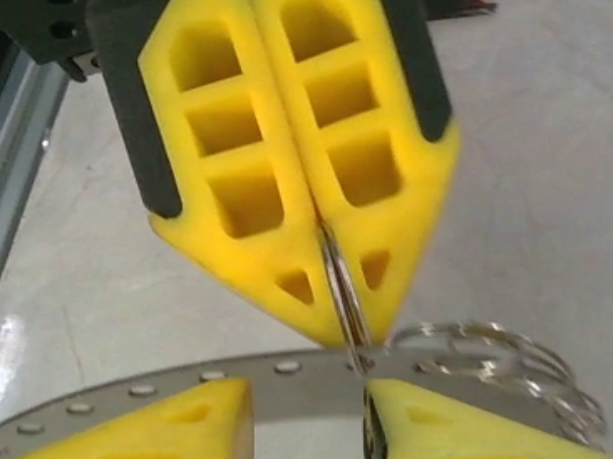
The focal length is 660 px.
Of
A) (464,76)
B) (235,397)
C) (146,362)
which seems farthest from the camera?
(464,76)

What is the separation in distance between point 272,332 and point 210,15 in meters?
0.200

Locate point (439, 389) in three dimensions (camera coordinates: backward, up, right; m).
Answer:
(-0.101, -0.024, 0.020)

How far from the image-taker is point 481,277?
0.315 metres

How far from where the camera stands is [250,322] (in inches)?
11.27

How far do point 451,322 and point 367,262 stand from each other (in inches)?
8.12

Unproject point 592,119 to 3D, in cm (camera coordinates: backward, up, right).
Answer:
(-38.6, 6.5, 16.9)

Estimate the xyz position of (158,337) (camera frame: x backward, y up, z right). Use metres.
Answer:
(-0.277, -0.044, -0.061)

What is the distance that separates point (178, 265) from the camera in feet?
0.973

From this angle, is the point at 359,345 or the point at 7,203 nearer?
the point at 359,345

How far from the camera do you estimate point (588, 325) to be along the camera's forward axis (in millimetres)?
308

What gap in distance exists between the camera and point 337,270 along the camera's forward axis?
10.2 centimetres

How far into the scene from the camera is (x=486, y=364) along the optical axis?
10.4 cm

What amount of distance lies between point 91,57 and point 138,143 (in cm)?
5.1

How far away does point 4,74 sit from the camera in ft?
1.118

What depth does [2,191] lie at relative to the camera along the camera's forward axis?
0.306m

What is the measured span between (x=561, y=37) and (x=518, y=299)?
210 mm

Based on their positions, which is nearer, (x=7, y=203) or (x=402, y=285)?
(x=402, y=285)

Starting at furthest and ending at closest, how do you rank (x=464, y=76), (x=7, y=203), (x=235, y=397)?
(x=464, y=76) → (x=7, y=203) → (x=235, y=397)

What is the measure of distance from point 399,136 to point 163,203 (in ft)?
0.123

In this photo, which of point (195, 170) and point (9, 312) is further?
point (9, 312)

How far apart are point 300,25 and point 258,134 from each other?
0.061ft

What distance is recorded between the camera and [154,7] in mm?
102
